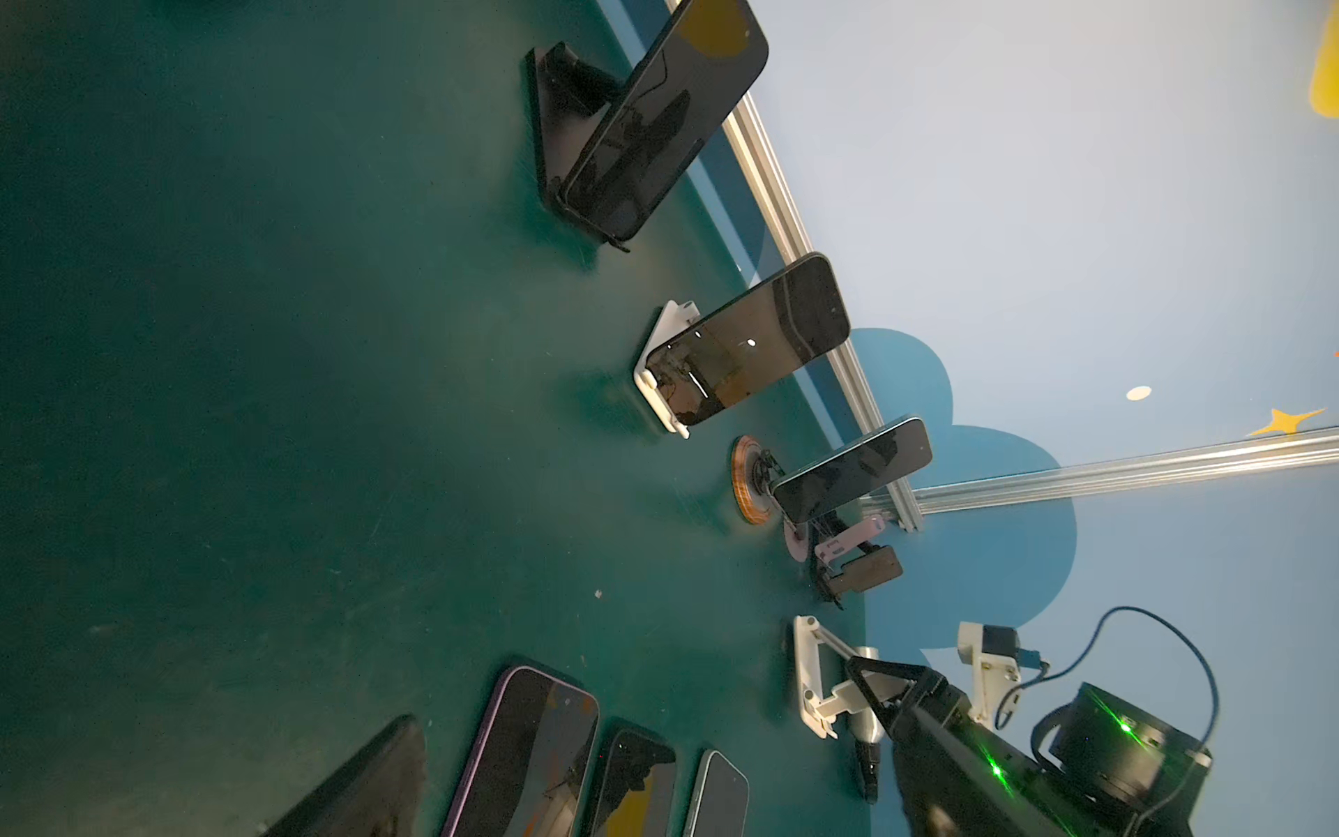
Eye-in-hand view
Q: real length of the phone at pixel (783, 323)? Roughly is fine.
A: 6 inches
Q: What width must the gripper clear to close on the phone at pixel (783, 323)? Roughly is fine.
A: 3 inches
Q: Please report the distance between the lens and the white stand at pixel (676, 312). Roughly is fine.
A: 17 inches
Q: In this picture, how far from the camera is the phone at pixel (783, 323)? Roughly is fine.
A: 13 inches
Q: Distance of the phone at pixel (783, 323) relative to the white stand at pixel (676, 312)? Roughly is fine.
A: 5 inches
